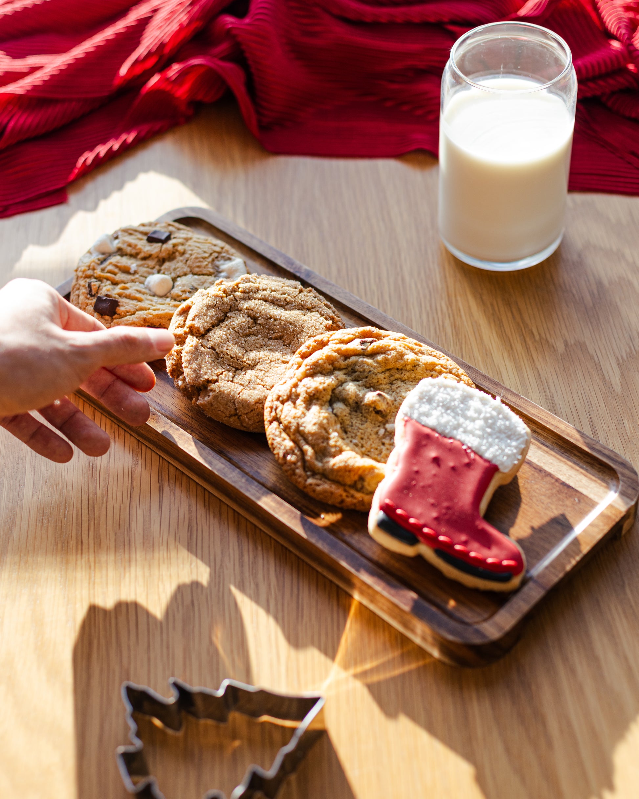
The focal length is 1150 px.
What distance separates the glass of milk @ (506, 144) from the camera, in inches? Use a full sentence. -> The glass of milk @ (506, 144) is at a depth of 24.4 inches.
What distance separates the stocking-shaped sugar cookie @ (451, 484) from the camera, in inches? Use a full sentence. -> The stocking-shaped sugar cookie @ (451, 484) is at a depth of 19.9 inches.
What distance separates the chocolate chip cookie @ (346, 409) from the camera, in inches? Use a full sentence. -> The chocolate chip cookie @ (346, 409) is at a depth of 21.7 inches.
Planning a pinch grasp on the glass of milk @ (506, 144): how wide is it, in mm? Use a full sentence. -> The real-world width of the glass of milk @ (506, 144) is close to 71 millimetres.
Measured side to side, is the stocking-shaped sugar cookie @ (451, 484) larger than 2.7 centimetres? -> yes
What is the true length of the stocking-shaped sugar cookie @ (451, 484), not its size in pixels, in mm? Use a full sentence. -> The true length of the stocking-shaped sugar cookie @ (451, 484), not its pixel size, is 91 millimetres.
